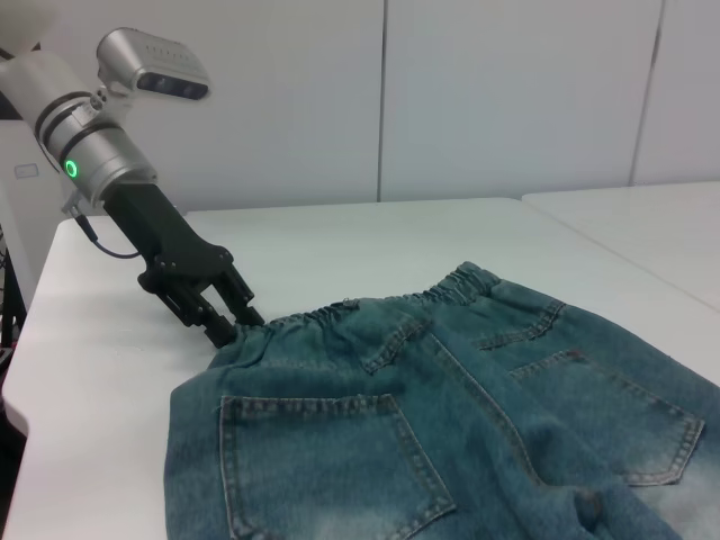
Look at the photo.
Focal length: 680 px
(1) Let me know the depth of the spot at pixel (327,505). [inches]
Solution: ~14.2 in.
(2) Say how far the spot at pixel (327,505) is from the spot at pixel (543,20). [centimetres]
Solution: ~69.6 cm.
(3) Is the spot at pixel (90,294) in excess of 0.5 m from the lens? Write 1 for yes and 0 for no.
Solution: 1
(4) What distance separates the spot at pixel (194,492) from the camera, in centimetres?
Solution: ~36.7 cm.
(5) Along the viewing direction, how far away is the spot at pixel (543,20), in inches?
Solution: ~33.5 in.
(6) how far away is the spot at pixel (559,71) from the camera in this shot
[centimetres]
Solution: ~88.5 cm.
